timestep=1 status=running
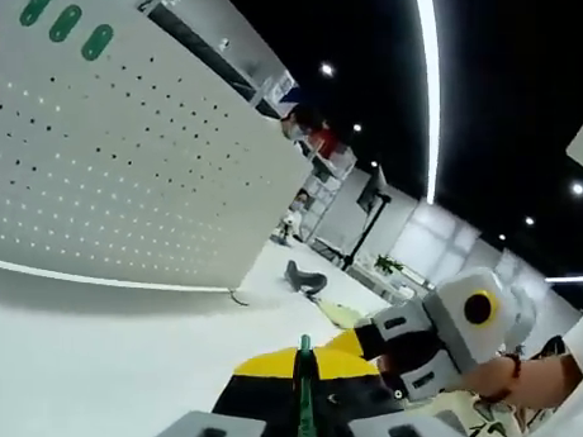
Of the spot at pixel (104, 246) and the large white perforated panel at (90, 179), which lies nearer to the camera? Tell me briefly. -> the large white perforated panel at (90, 179)
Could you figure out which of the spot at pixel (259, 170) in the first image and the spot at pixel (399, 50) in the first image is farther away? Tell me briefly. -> The spot at pixel (399, 50) in the first image is deeper.
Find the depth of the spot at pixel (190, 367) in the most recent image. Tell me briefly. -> Estimated at 321 millimeters.
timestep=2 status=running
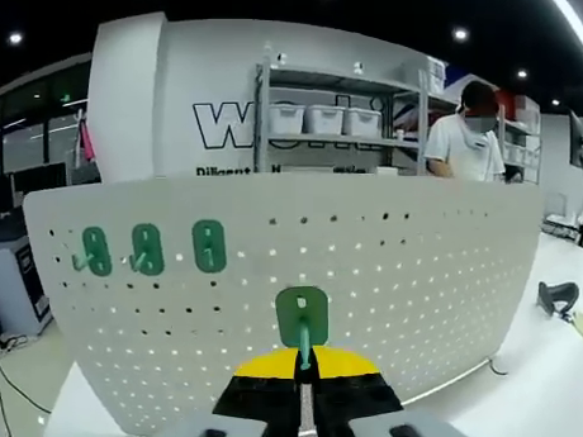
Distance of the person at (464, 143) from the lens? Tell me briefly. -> That's 1230 millimeters.
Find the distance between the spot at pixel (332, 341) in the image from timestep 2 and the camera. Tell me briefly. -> Estimated at 261 millimeters.
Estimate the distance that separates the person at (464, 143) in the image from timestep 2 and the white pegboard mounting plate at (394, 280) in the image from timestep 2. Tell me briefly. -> Around 1383 millimeters, point to point.
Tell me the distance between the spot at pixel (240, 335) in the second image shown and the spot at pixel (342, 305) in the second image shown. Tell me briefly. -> Roughly 104 millimeters.
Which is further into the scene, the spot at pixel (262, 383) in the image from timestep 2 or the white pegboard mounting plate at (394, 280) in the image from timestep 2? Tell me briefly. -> Probably the white pegboard mounting plate at (394, 280) in the image from timestep 2.
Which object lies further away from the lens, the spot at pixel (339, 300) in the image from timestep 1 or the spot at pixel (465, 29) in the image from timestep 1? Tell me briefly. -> It would be the spot at pixel (465, 29) in the image from timestep 1.
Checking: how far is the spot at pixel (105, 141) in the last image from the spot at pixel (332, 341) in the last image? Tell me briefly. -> Around 2548 millimeters.
